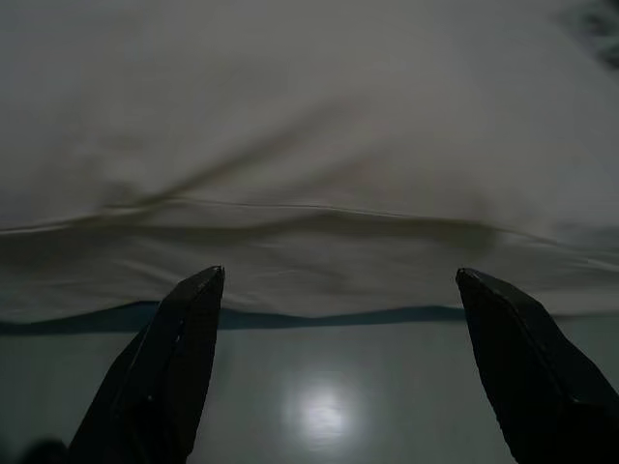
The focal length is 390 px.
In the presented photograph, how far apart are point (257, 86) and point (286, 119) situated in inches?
0.98

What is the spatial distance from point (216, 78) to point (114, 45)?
55 millimetres

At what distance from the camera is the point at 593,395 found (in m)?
0.066

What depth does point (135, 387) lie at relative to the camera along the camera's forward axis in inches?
2.66

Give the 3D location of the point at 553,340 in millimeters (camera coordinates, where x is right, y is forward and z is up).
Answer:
(48, 76, -22)

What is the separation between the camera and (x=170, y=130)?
0.744 feet

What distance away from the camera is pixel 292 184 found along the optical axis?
0.875 feet

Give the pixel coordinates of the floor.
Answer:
(319,387)

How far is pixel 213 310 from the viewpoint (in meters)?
0.105

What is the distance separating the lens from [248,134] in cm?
23.7

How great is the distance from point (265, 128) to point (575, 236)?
32.3 centimetres

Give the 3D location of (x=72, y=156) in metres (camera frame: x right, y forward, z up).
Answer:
(-0.133, 0.220, 0.040)

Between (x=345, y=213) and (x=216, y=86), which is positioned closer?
(x=216, y=86)

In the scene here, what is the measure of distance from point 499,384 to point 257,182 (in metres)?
0.202

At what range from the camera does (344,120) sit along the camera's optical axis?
0.797 feet

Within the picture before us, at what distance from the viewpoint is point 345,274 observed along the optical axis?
0.420 meters

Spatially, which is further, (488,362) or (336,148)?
(336,148)

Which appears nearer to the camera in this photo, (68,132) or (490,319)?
(490,319)
